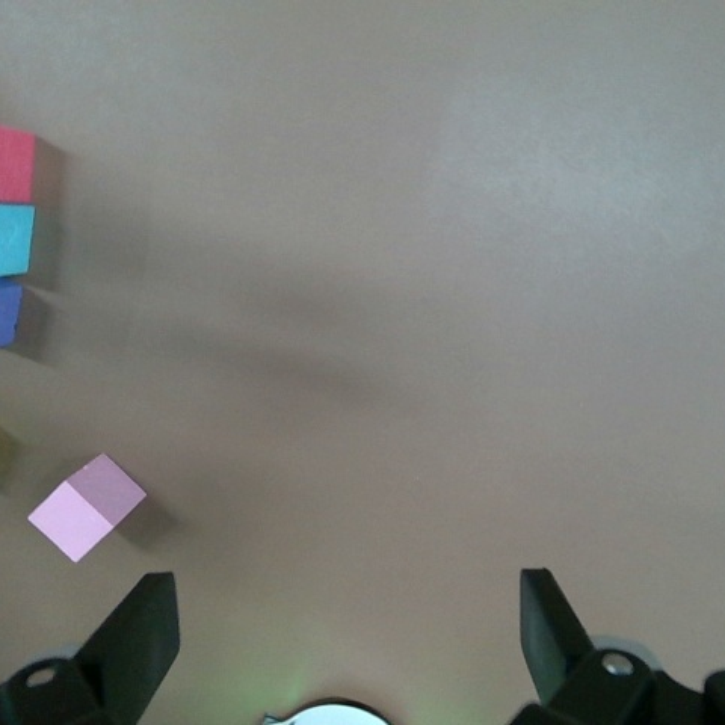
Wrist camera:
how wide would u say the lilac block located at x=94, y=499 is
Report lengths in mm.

57 mm

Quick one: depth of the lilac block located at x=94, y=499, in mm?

523 mm

